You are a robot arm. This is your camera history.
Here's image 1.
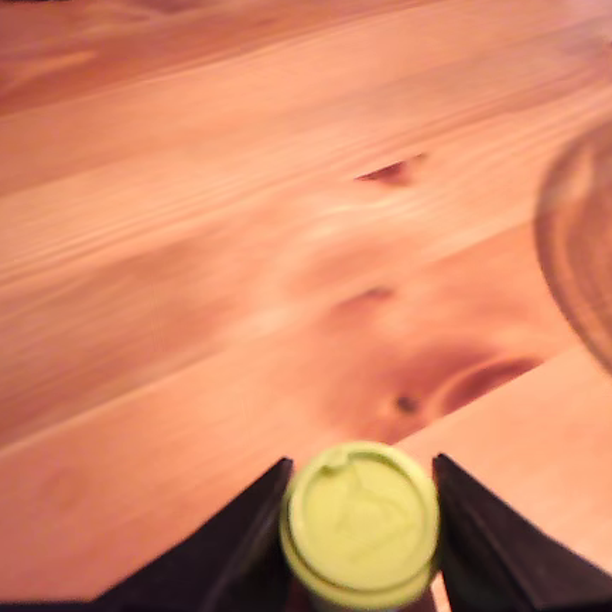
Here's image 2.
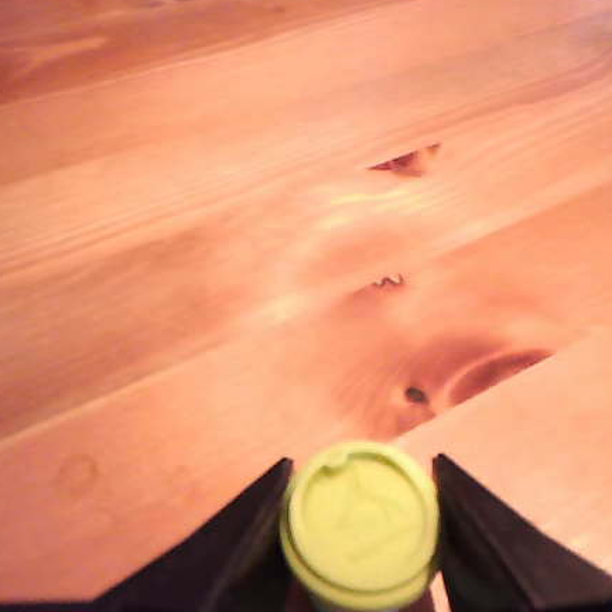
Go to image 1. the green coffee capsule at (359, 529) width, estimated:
29 mm.
